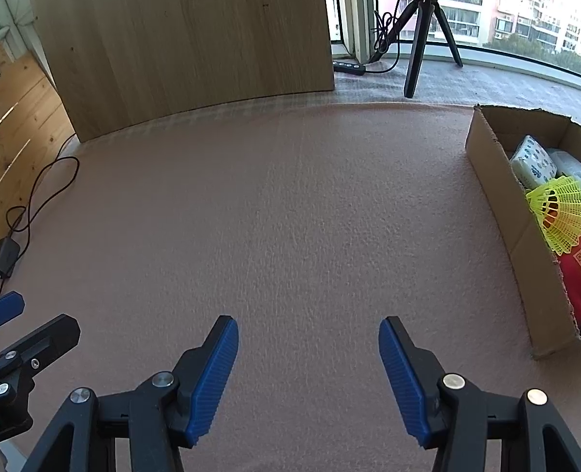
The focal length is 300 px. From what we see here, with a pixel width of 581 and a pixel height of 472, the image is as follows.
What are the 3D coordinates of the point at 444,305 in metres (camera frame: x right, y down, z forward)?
(0.124, 0.056, 0.214)

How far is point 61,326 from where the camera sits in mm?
118

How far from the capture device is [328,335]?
0.22 m

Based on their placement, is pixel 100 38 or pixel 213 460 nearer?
pixel 213 460

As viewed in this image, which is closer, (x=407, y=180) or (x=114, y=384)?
(x=114, y=384)

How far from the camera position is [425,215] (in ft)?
0.87

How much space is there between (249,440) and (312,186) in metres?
0.25

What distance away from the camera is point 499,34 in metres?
0.39

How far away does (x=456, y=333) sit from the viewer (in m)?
0.20

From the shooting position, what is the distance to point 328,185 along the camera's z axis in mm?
307

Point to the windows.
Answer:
[547, 21]

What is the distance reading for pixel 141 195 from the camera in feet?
1.19

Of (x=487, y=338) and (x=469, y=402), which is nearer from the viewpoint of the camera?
(x=469, y=402)

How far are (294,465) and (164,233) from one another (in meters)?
0.26

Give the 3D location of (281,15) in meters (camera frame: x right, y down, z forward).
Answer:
(-0.017, -0.312, 0.339)

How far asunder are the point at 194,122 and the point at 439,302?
0.43m

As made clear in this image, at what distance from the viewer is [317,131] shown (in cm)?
36.1

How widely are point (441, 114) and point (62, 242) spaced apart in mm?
573
